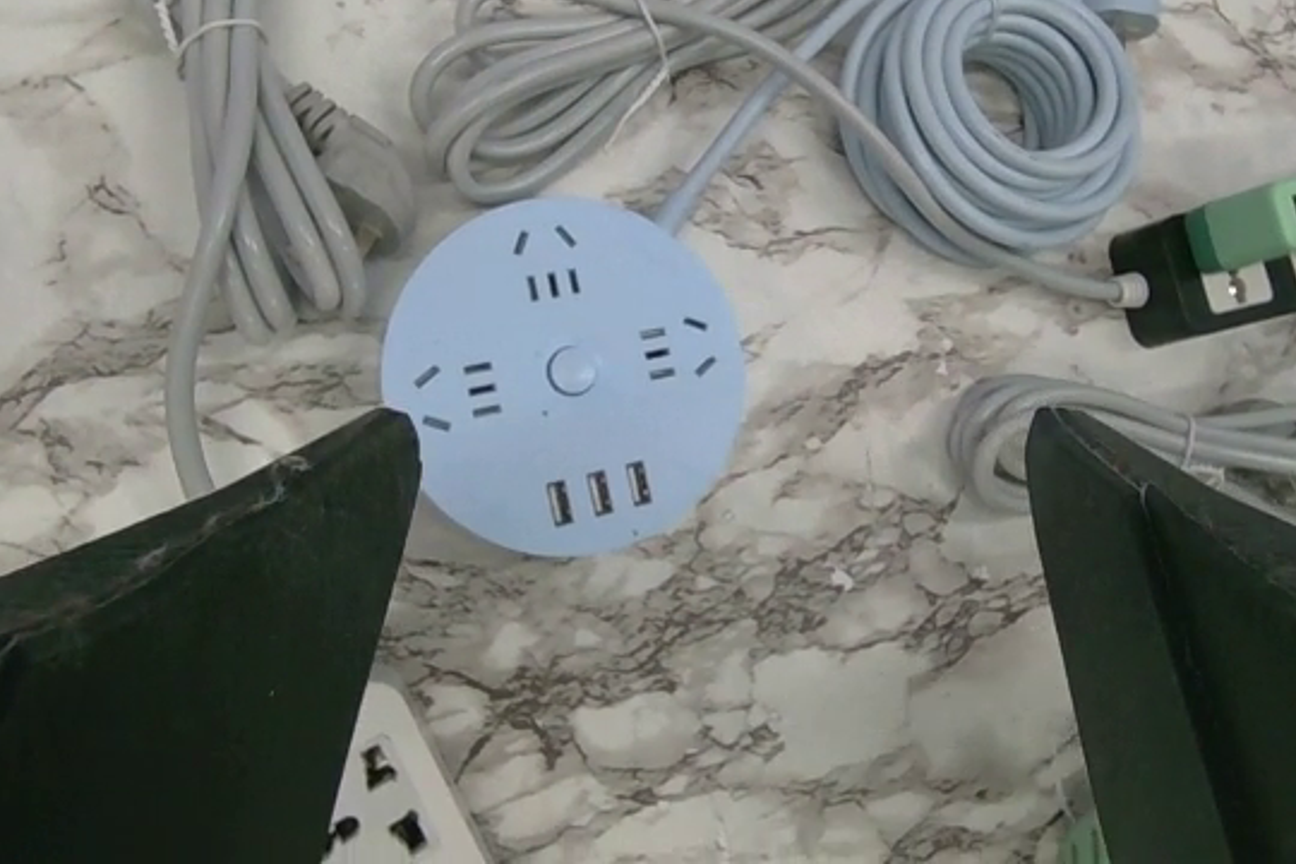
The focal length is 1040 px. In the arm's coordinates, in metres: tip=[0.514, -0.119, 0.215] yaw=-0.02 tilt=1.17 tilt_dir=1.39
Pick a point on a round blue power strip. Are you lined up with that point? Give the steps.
Round blue power strip: pixel (562, 373)
Spot straight below the gripper: (538, 510)
Error right in the image ≈ 0.004 m
Error up in the image ≈ 0.040 m
Image right, in the arm's axes = (cos(yaw), sin(yaw)) = (cos(-0.02), sin(-0.02)) = (1.000, -0.020)
Image up, in the arm's axes = (-sin(yaw), cos(yaw)) = (0.020, 1.000)
Move = error right * image right + error up * image up = 0.004 * (1.000, -0.020) + 0.040 * (0.020, 1.000) = (0.005, 0.040) m
New position = tip + move = (0.514, -0.119) + (0.005, 0.040) = (0.519, -0.079) m
Length of the move = sqrt(0.005^2 + 0.040^2) = 0.040 m
Lined up (within 0.02 m)? 0.040 >= 0.02, so no
